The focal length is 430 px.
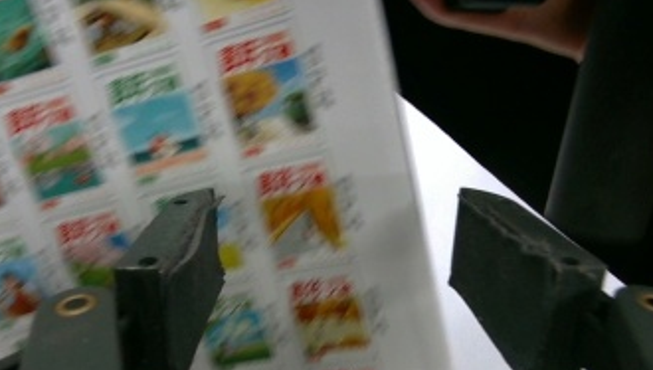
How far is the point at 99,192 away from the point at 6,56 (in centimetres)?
5.9

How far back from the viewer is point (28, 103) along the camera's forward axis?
0.147 meters

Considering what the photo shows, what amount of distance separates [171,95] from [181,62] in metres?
0.013

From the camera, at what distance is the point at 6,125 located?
14.7cm

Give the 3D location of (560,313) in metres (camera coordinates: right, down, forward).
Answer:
(0.039, 0.022, 0.074)

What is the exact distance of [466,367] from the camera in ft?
1.080

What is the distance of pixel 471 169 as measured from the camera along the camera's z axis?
535 millimetres

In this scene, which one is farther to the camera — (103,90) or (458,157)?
(458,157)

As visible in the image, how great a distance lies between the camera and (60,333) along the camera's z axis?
0.059 meters

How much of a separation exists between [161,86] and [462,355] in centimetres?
29.8

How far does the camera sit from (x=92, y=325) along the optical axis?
61mm

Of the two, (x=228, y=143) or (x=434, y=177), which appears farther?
(x=434, y=177)

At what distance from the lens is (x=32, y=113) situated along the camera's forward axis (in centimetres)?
14.7

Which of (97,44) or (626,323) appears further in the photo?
(97,44)

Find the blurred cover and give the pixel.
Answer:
[129, 129]

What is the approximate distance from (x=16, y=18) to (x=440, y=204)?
40.7 centimetres

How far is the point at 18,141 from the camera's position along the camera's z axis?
5.82 inches

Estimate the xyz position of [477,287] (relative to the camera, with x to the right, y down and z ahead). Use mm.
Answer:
(33, 23, 97)
